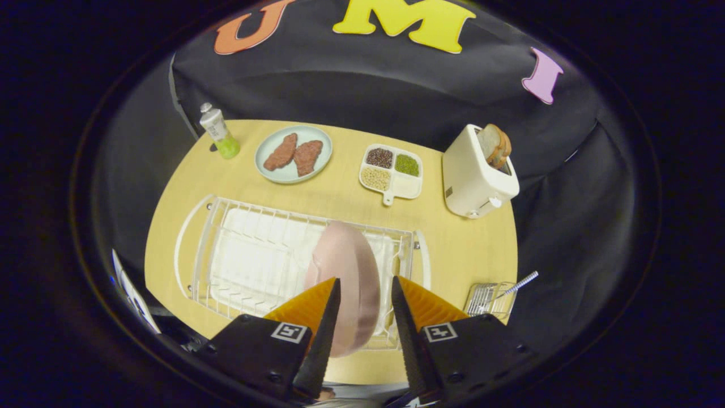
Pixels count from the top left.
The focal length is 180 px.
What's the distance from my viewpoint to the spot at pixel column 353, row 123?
23.2 in.

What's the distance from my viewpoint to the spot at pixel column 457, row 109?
18.1 in.

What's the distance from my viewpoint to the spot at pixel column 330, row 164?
18.1 in.

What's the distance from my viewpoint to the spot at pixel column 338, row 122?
23.1 in.

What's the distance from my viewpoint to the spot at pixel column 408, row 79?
15.4 in.

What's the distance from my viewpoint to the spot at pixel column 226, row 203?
13.7 in.

